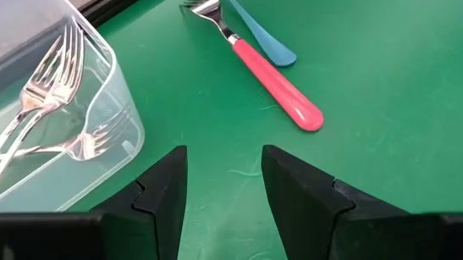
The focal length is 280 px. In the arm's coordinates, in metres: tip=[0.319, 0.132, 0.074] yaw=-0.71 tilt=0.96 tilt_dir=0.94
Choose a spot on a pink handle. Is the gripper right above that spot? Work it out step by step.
Pink handle: at (305, 113)
Where the gripper would land: (231, 211)
Gap right in the image ≈ 0.057 m
Gap up in the image ≈ 0.062 m
Image right, in the arm's axes = (cos(yaw), sin(yaw)) = (cos(-0.71), sin(-0.71)) = (0.758, -0.652)
Image up, in the arm's axes = (-sin(yaw), cos(yaw)) = (0.652, 0.758)
Move = gap right · image right + gap up · image up = 0.057 · (0.758, -0.652) + 0.062 · (0.652, 0.758) = (0.084, 0.010) m
Goal = tip + move = (0.319, 0.132) + (0.084, 0.010) = (0.403, 0.142) m
Distance to move = √(0.084² + 0.010²) = 0.085 m
Lined up (within 0.02 m)? 0.085 ≥ 0.02, so no
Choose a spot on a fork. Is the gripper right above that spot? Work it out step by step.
Fork: at (283, 57)
Where the gripper would land: (231, 211)
Gap right in the image ≈ 0.052 m
Gap up in the image ≈ 0.122 m
Image right, in the arm's axes = (cos(yaw), sin(yaw)) = (cos(-0.71), sin(-0.71)) = (0.758, -0.652)
Image up, in the arm's axes = (-sin(yaw), cos(yaw)) = (0.652, 0.758)
Move = gap right · image right + gap up · image up = 0.052 · (0.758, -0.652) + 0.122 · (0.652, 0.758) = (0.119, 0.059) m
Goal = tip + move = (0.319, 0.132) + (0.119, 0.059) = (0.438, 0.191) m
Distance to move = √(0.119² + 0.059²) = 0.133 m
Lined up (within 0.02 m)? 0.133 ≥ 0.02, so no
